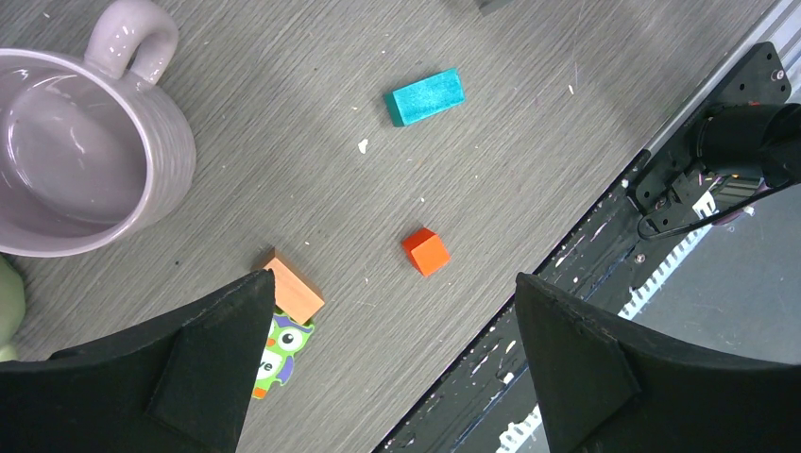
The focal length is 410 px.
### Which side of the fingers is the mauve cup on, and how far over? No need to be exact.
Should be 18 centimeters to the left.

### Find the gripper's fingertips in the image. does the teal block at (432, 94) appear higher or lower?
In the image, the teal block at (432, 94) appears higher than the gripper's fingertips.

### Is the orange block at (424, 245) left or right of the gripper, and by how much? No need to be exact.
Around 2 centimeters to the right.

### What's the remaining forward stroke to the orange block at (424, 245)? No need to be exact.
Roughly 10 centimeters.

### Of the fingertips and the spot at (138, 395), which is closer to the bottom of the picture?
The spot at (138, 395) is nearer the bottom of the picture than the fingertips.

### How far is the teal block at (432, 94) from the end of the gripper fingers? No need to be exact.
17 centimeters away.

